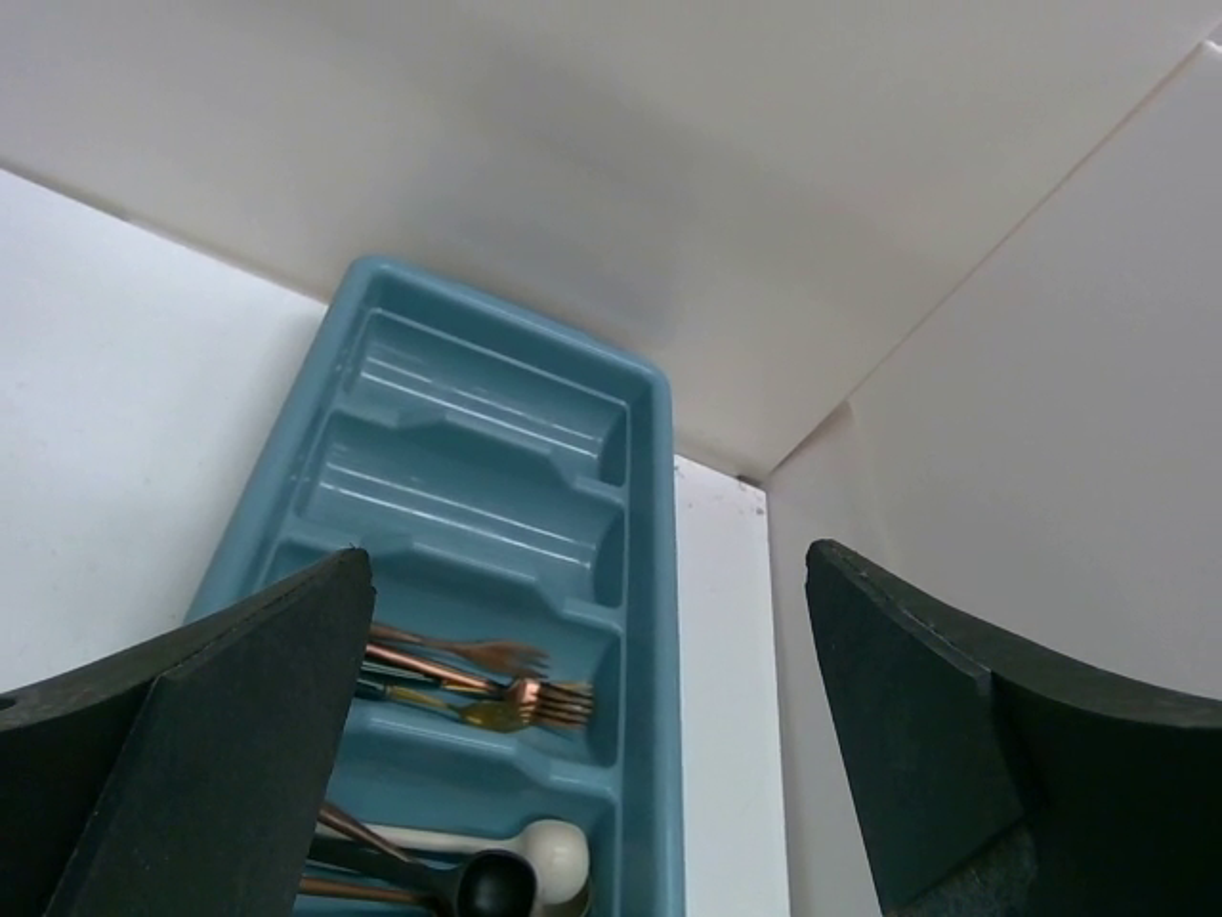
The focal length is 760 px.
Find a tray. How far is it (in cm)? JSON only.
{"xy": [461, 438], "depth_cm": 58.0}
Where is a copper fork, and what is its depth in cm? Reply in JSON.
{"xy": [506, 658], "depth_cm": 53.7}
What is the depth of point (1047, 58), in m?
0.50
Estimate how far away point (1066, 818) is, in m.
0.06
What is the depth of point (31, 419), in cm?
50.6
